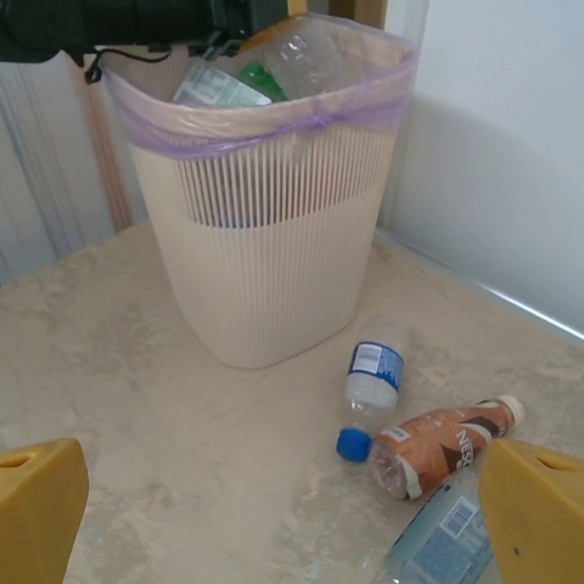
Working leftmost-first in the camera view, which should be grasped before the other, the white cap @ (518, 413) or the bottle @ (375, 374)?
=> The bottle.
Moving from the white cap @ (518, 413) to the bottle @ (375, 374), does the horizontal pixel coordinate increase?
=> No.
